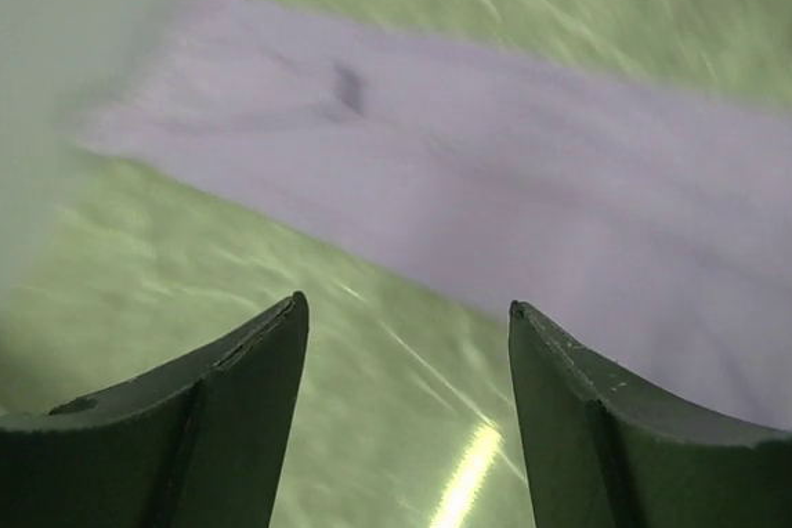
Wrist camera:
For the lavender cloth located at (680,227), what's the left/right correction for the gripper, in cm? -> Estimate: 18.6 cm to the right.
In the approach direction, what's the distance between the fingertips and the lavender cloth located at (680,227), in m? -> The lavender cloth located at (680,227) is 0.180 m ahead.
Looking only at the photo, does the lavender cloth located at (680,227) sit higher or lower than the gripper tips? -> The lavender cloth located at (680,227) is higher in the photo.
